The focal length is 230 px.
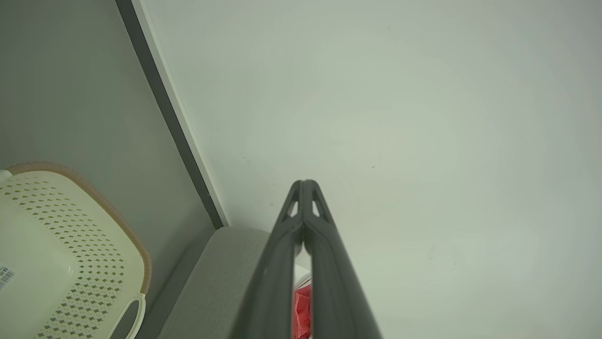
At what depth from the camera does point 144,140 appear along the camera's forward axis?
0.58 metres

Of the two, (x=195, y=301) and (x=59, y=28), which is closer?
(x=59, y=28)

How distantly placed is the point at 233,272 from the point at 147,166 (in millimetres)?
366

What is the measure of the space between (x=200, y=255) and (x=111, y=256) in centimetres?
34.3

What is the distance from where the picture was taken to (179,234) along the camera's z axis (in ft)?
2.33

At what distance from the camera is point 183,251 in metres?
0.72

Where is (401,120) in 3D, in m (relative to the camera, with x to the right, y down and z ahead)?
(0.214, -0.126, 0.489)

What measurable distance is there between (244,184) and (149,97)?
1.150ft

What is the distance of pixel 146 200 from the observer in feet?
1.93

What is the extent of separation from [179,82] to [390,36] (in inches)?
19.32

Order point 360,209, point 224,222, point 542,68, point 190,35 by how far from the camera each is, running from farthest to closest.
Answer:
1. point 224,222
2. point 360,209
3. point 190,35
4. point 542,68

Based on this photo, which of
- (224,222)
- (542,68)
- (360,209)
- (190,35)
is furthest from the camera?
(224,222)

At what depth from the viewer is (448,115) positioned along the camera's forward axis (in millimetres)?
452

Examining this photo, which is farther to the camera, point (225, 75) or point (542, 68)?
point (225, 75)

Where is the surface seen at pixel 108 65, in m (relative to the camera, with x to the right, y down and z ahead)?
(-0.440, -0.257, 0.490)

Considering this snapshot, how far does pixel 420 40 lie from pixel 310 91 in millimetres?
248

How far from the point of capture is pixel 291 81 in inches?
21.39

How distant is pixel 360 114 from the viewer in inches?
20.42

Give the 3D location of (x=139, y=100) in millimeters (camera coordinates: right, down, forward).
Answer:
(-423, -206, 576)

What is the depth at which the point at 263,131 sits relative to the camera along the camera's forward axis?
24.39 inches

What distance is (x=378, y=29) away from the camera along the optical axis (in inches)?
16.79

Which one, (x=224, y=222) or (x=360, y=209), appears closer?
(x=360, y=209)

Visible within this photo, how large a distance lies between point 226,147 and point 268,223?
0.996 feet
